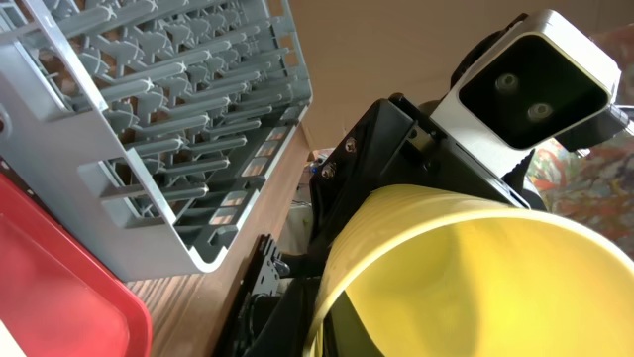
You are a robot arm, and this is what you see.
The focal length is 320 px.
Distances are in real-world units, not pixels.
As the crow flies, the spot at pixel x=537, y=273 to the spot at pixel x=158, y=127 is 337 millimeters.
As the crow flies, the spot at pixel x=506, y=243 to the spot at pixel x=194, y=224 is 319 millimeters.
As the crow flies, the spot at pixel x=127, y=205 to the spot at pixel x=267, y=119 is 352 millimeters.
